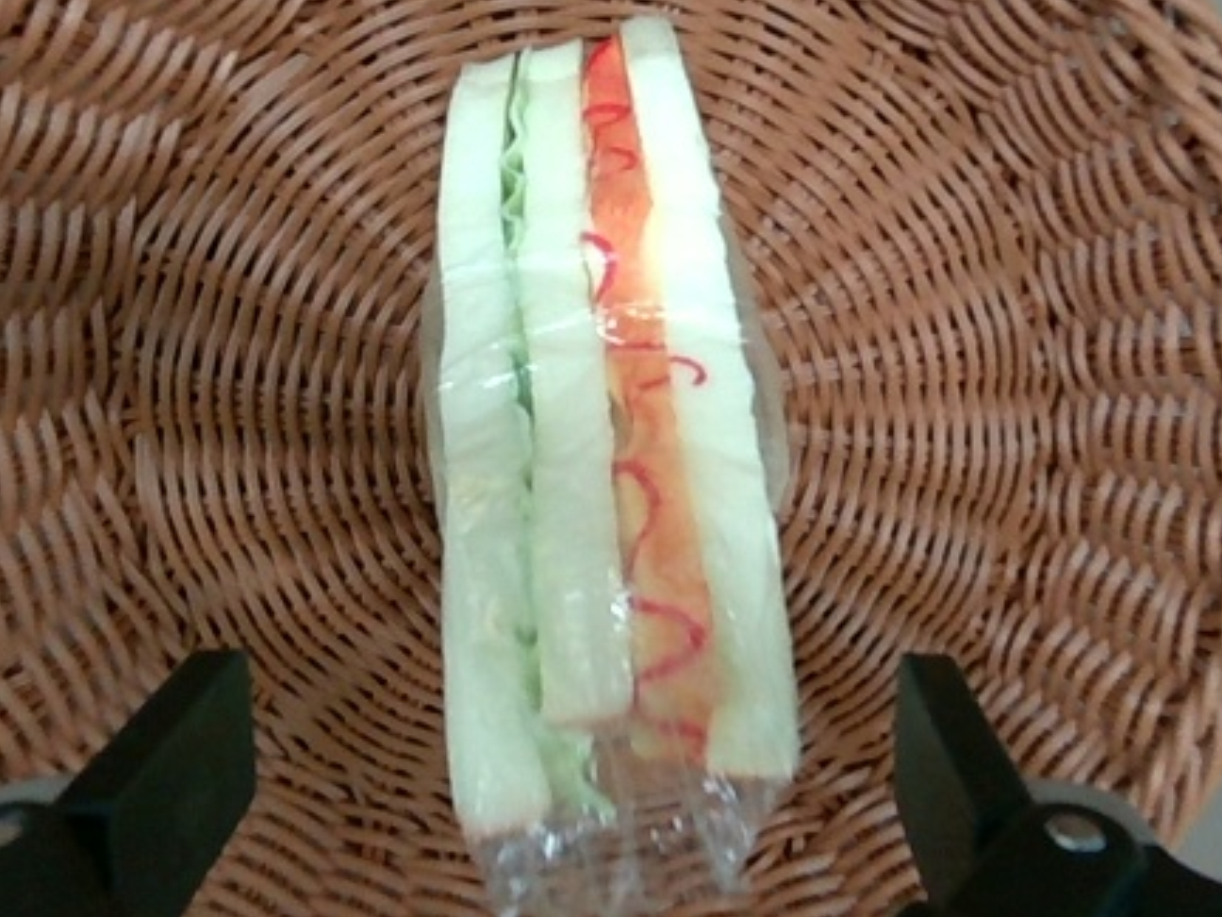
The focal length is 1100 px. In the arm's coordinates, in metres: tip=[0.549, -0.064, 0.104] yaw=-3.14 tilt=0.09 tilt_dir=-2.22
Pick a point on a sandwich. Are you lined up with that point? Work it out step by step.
Sandwich: pixel (603, 479)
Where the gripper would land: (582, 672)
Offset right in the image ≈ 0.004 m
Offset up in the image ≈ 0.032 m
Image right, in the arm's axes = (cos(yaw), sin(yaw)) = (cos(-3.14), sin(-3.14)) = (-1.000, -0.002)
Image up, in the arm's axes = (-sin(yaw), cos(yaw)) = (0.002, -1.000)
Move = offset right × image right + offset up × image up = 0.004 × (-1.000, -0.002) + 0.032 × (0.002, -1.000) = (-0.004, -0.032) m
New position = tip + move = (0.549, -0.064) + (-0.004, -0.032) = (0.545, -0.096) m
Distance to move = √((-0.004)² + (-0.032)²) = 0.032 m
Lined up (within 0.02 m)? 0.032 ≥ 0.02, so no
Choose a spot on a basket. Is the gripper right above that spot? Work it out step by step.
Basket: pixel (94, 278)
Where the gripper would land: (582, 672)
Offset right in the image ≈ -0.108 m
Offset up in the image ≈ 0.056 m
Image right, in the arm's axes = (cos(yaw), sin(yaw)) = (cos(-3.14), sin(-3.14)) = (-1.000, -0.002)
Image up, in the arm's axes = (-sin(yaw), cos(yaw)) = (0.002, -1.000)
Move = offset right × image right + offset up × image up = -0.108 × (-1.000, -0.002) + 0.056 × (0.002, -1.000) = (0.108, -0.056) m
New position = tip + move = (0.549, -0.064) + (0.108, -0.056) = (0.657, -0.120) m
Distance to move = √(0.108² + (-0.056)²) = 0.122 m
Lined up (within 0.02 m)? 0.122 ≥ 0.02, so no
